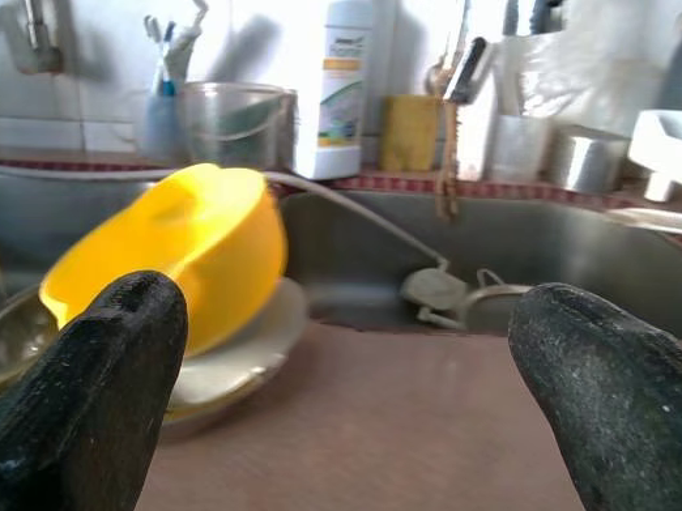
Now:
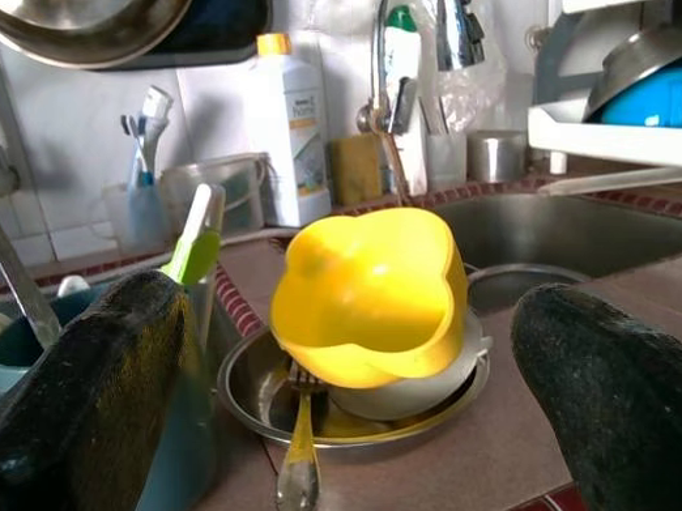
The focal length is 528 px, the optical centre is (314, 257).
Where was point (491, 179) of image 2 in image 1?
[567, 186]
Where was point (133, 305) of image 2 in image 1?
on the gripper
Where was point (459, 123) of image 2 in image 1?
[540, 108]
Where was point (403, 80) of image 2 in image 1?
[478, 41]
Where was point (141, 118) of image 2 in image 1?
[171, 23]
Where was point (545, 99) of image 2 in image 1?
[674, 105]
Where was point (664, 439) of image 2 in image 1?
on the gripper
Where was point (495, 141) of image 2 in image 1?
[587, 142]
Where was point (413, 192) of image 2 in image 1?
[462, 176]
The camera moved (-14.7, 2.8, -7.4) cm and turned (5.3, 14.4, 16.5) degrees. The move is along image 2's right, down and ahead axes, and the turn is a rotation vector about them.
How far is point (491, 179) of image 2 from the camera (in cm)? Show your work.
Same point in image 1: (567, 186)
Lens distortion: small
Without the rotation = (567, 186) rotated by (-5.3, -14.4, -16.5) degrees = (398, 194)
Parallax in x = 398 - 491 = -93 px
Pixels from centre = 398 - 314 = 84 px
Depth = (focal length * move right - pixels from centre * move ahead) / parallax = (528 * (-14.7) - 84 * (-7.4)) / (-93) = (-7761.6 - (-621.6)) / (-93) = -7140 / (-93) = 76.8 cm
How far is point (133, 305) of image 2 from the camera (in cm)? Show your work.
Same point in image 1: it moves with the camera, so can't triangulate
Estimated depth ≈ 8.2 cm
